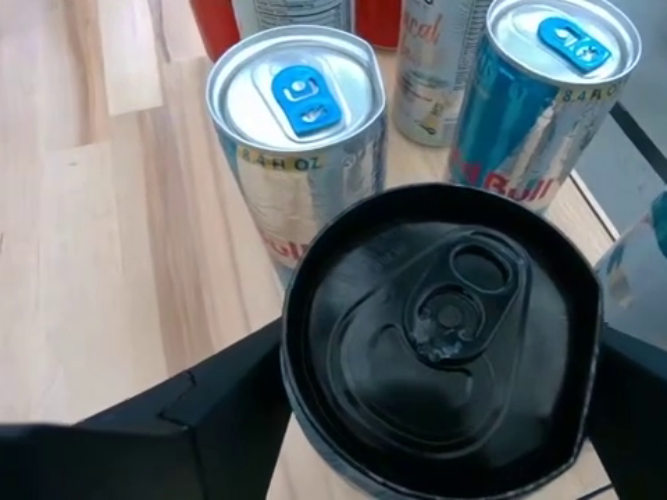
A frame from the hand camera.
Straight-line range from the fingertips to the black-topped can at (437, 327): twenty-nine millimetres.
